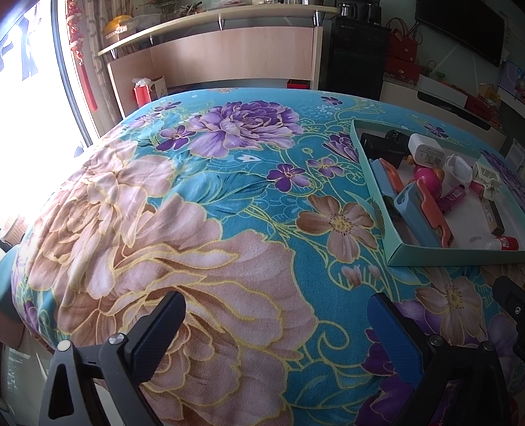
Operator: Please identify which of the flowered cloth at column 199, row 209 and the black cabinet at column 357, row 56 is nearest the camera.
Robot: The flowered cloth
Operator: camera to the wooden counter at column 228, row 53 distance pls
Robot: About 1211 millimeters
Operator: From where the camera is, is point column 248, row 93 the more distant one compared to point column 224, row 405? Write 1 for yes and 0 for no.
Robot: 1
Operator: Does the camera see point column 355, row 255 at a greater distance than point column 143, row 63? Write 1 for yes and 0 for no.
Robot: 0
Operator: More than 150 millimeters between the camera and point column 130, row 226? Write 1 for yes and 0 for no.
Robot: 1
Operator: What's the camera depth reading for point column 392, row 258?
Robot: About 152 millimeters
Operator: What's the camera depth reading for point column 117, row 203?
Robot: About 226 millimeters
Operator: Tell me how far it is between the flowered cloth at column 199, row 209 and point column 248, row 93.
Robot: About 368 millimeters
